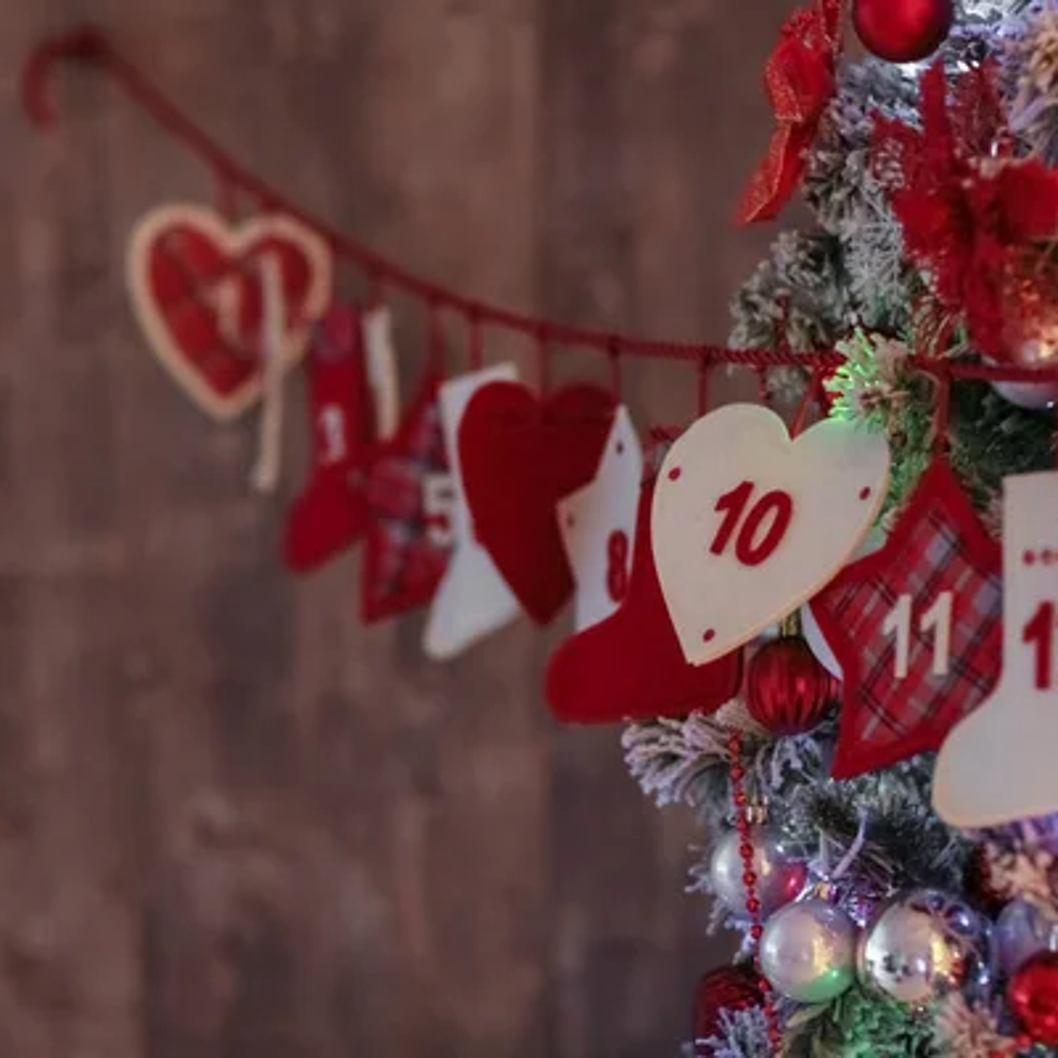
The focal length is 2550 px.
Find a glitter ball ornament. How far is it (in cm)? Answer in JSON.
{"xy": [927, 948], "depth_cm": 117.4}
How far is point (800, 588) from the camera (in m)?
1.18
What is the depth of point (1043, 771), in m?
1.07
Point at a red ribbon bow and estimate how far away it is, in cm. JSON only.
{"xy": [972, 199], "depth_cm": 110.1}
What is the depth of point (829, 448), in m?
1.19
